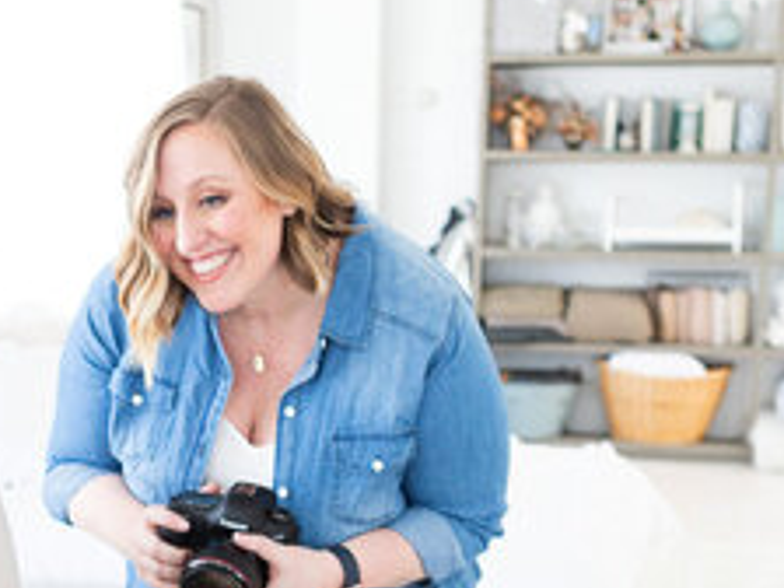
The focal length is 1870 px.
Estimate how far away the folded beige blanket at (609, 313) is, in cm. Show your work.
Edge pixels: (565, 316), (653, 316)
Actual size: about 32.7 cm
Size in pixels = 653 - 565 = 88 px
Depth = focal length * actual size / size in pixels = 1870 * 32.7 / 88 = 694.9 cm
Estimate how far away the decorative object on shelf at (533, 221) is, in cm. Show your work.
Edge pixels: (538, 185), (538, 250)
Actual size: about 24.5 cm
Size in pixels = 250 - 185 = 65 px
Depth = focal length * actual size / size in pixels = 1870 * 24.5 / 65 = 704.8 cm
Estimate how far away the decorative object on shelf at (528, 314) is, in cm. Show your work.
Edge pixels: (480, 310), (565, 311)
Actual size: about 31.6 cm
Size in pixels = sqrt((565 - 480)^2 + (311 - 310)^2) = 85 px
Depth = focal length * actual size / size in pixels = 1870 * 31.6 / 85 = 695.2 cm
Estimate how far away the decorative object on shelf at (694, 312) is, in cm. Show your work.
Edge pixels: (653, 318), (750, 314)
Actual size: about 35.7 cm
Size in pixels = sqrt((750 - 653)^2 + (318 - 314)^2) = 97 px
Depth = focal length * actual size / size in pixels = 1870 * 35.7 / 97 = 688.2 cm
